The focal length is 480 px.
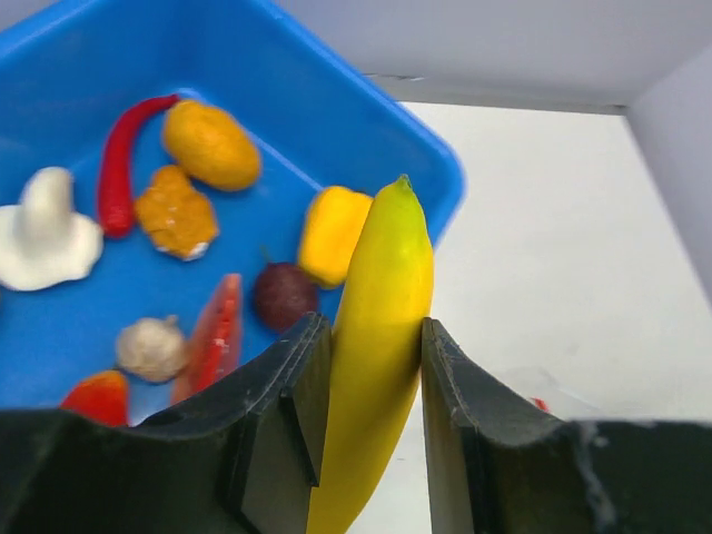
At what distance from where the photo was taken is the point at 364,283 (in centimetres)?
14.0

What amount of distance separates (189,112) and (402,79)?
0.32 metres

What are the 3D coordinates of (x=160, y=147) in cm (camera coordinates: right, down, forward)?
(-17.7, -10.9, 45.2)

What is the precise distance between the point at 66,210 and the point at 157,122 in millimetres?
128

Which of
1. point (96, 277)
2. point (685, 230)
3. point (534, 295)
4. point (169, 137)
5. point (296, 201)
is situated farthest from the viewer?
point (685, 230)

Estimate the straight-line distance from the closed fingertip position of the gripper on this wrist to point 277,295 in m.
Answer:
0.25

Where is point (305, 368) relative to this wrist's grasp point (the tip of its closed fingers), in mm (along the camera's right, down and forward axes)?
(-16, 3, -49)

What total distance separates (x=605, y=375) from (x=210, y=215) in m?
0.49

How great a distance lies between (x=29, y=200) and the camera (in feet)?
1.17

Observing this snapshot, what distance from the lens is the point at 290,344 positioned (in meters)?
0.12

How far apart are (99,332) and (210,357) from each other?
0.10 meters

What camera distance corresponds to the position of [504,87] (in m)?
0.70

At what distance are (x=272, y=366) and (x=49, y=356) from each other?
13.15 inches

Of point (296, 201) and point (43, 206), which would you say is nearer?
point (43, 206)

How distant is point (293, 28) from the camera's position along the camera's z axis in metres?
0.41

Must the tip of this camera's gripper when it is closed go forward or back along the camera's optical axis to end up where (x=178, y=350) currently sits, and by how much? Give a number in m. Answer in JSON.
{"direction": "forward", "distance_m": 0.209}

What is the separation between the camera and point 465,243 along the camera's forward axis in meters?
0.56

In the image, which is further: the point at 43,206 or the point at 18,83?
the point at 43,206

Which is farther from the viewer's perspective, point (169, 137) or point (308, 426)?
point (169, 137)

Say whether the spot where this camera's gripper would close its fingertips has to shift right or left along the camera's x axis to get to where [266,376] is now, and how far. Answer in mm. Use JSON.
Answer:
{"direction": "left", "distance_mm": 23}

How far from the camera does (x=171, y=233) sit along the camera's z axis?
0.41 m

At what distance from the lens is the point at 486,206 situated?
23.36 inches

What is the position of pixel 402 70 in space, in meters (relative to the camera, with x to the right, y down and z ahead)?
(0.061, -0.256, 0.628)

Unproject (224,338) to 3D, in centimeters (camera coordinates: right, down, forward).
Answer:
(-9.5, 5.2, 35.8)

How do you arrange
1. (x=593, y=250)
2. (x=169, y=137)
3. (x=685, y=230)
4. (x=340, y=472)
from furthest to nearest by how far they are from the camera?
(x=685, y=230) → (x=593, y=250) → (x=169, y=137) → (x=340, y=472)

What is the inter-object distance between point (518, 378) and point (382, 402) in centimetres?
42.5

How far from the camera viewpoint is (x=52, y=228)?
367 mm
